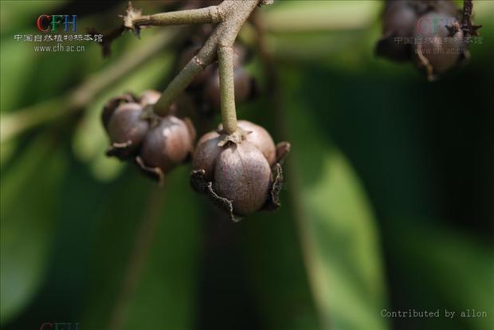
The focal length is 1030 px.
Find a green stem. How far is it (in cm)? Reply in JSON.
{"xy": [182, 17], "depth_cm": 11.5}
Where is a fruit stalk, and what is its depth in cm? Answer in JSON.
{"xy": [227, 88], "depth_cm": 11.4}
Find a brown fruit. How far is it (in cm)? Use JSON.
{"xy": [243, 177], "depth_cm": 11.8}
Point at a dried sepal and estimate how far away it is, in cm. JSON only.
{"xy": [211, 194], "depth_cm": 11.7}
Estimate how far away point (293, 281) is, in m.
0.169
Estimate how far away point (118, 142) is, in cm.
13.0
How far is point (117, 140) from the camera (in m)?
0.130
